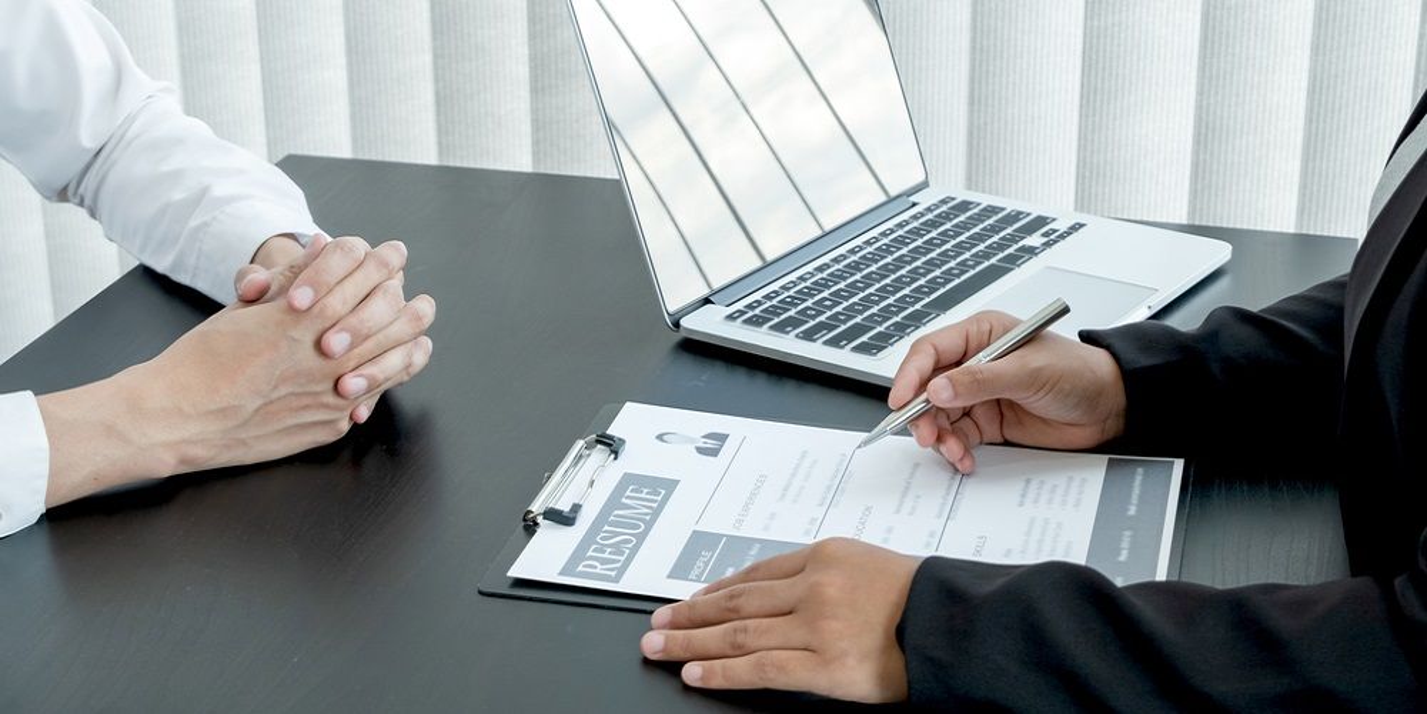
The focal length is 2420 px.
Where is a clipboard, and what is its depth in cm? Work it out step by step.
Location: (648, 604)
Edges: (488, 570), (1185, 513)
Size in the image = √((1185 - 488)² + (570 - 513)²) = 699 px
True size ≈ 28.7 cm
Distance = focal length · true size / size in the image = 2420 · 28.7 / 699 = 99.4 cm
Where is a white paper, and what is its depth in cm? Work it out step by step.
Location: (816, 494)
Edges: (531, 540), (1176, 500)
Size in the image = √((1176 - 531)² + (540 - 500)²) = 646 px
True size ≈ 27.9 cm
Distance = focal length · true size / size in the image = 2420 · 27.9 / 646 = 104.5 cm
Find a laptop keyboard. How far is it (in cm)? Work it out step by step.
Location: (904, 276)
Edges: (727, 319), (1083, 224)
Size in the image = √((1083 - 727)² + (319 - 224)²) = 368 px
True size ≈ 19.3 cm
Distance = focal length · true size / size in the image = 2420 · 19.3 / 368 = 126.9 cm
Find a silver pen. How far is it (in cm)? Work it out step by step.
Location: (979, 359)
Edges: (858, 447), (1065, 303)
Size in the image = √((1065 - 858)² + (447 - 303)²) = 252 px
True size ≈ 11.5 cm
Distance = focal length · true size / size in the image = 2420 · 11.5 / 252 = 110.4 cm
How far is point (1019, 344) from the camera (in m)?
1.10
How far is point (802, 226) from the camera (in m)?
1.30
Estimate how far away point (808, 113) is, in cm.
133.4
